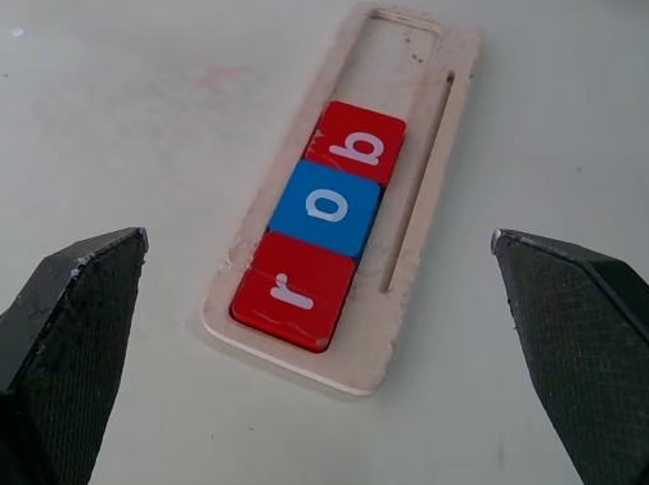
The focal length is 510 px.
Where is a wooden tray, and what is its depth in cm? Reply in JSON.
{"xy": [401, 64], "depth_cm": 21.8}
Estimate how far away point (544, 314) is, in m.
0.085
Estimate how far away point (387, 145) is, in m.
0.185
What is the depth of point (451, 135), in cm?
19.5
